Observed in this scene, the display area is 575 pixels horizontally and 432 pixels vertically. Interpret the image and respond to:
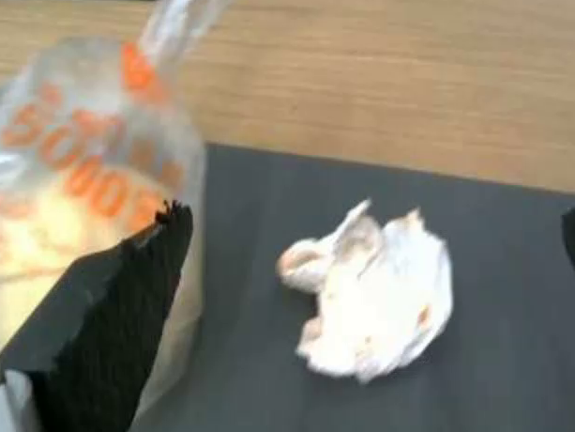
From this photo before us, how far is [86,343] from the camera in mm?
83

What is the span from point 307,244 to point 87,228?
0.241ft

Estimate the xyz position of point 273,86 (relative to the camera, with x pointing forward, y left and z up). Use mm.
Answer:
(299, 8, 62)

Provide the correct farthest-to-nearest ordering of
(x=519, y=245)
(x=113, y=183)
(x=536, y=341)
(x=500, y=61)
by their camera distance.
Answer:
(x=500, y=61), (x=519, y=245), (x=536, y=341), (x=113, y=183)

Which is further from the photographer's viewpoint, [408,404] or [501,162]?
[501,162]

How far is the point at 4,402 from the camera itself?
0.070m

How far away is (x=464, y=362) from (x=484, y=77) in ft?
0.618

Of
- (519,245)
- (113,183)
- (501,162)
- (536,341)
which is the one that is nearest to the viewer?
(113,183)

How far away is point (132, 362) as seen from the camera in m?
0.096

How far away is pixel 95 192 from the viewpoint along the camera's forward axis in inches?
6.18

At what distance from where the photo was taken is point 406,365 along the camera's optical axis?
0.182 metres

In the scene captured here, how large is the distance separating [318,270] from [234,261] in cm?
5.5

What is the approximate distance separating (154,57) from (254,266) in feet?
0.256

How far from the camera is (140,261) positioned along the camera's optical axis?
0.330ft

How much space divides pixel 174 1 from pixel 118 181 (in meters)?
0.061

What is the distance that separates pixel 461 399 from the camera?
174 mm

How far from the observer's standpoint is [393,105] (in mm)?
290

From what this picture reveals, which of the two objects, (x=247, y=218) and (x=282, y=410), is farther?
(x=247, y=218)

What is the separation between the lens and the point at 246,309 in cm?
19.8

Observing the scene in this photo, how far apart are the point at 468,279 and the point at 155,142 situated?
14.4 centimetres

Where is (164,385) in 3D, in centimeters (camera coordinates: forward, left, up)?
(17.4, 4.5, -4.7)

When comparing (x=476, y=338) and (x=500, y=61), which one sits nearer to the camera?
(x=476, y=338)

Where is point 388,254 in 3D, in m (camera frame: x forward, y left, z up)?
(0.167, -0.038, -0.011)
